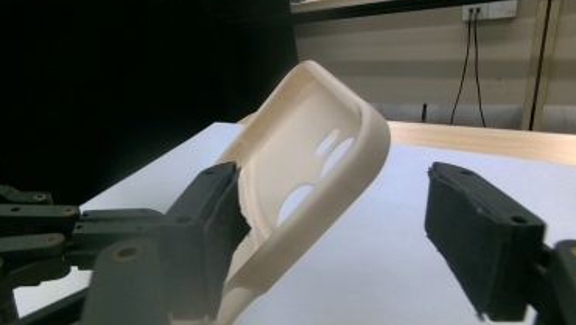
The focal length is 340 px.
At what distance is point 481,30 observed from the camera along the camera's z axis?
4.010 feet

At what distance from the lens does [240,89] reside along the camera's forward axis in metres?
1.58

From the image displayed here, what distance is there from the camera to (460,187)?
0.269ft

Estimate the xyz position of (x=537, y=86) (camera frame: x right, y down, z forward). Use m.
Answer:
(0.935, -0.286, 1.217)

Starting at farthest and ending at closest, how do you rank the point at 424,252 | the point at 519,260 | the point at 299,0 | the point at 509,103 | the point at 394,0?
the point at 299,0 > the point at 509,103 > the point at 394,0 > the point at 424,252 > the point at 519,260

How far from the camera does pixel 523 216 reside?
67mm

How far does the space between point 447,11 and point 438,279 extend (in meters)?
1.30

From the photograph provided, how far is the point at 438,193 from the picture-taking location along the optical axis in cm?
9.1

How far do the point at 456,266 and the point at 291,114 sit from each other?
10.5 centimetres

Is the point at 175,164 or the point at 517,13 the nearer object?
the point at 175,164

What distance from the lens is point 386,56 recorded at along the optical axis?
1.48m

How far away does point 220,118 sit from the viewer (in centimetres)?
164.7

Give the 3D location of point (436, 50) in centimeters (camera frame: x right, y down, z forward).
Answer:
(60.5, -45.6, 134.6)

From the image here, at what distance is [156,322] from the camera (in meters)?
0.05

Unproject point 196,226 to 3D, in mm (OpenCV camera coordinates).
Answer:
(-18, 13, 69)

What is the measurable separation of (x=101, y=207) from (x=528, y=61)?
1418 mm

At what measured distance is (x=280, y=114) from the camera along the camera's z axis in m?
0.17

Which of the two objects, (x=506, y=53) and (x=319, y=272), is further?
(x=506, y=53)

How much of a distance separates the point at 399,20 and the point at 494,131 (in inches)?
43.83

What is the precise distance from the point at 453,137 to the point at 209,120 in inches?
53.62

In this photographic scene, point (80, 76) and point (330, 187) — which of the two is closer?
point (330, 187)

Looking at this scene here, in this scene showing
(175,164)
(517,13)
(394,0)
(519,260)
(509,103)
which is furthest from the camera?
(509,103)

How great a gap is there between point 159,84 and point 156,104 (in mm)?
85
